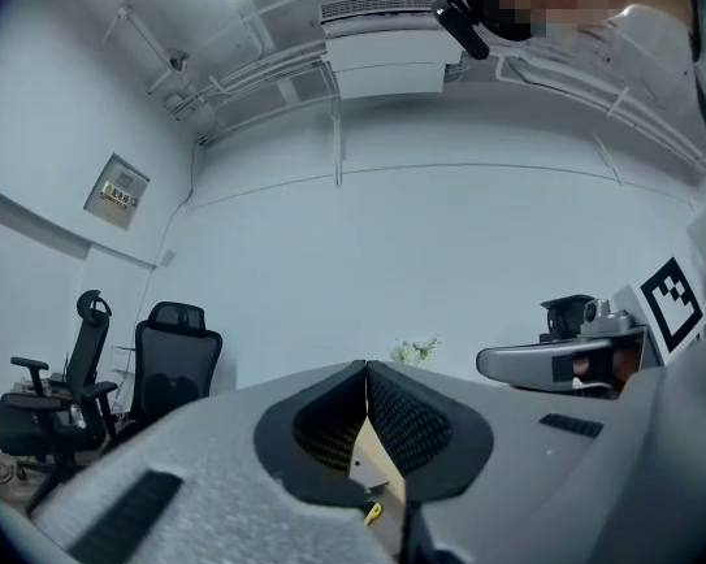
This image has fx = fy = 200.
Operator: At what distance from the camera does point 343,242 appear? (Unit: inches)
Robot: 46.6 inches or so.
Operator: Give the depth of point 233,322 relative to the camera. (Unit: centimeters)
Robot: 124.6 centimeters from the camera.
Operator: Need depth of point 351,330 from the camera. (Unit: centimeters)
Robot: Looks like 106.8 centimeters.
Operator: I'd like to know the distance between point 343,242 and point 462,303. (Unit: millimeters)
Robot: It's about 764 millimeters.
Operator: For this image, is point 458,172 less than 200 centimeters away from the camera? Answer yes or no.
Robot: Yes.
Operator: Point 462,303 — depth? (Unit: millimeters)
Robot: It's roughly 956 millimeters from the lens.
